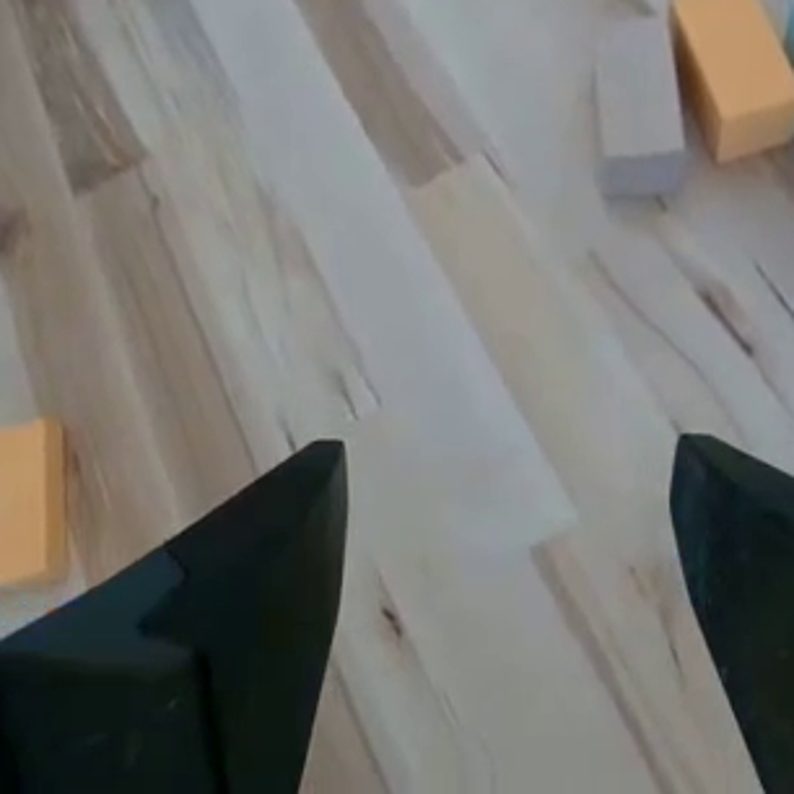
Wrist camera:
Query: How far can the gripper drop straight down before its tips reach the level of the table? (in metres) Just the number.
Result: 0.187
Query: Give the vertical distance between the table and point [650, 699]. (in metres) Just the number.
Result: 0.000
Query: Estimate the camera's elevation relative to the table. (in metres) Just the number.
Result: 0.295
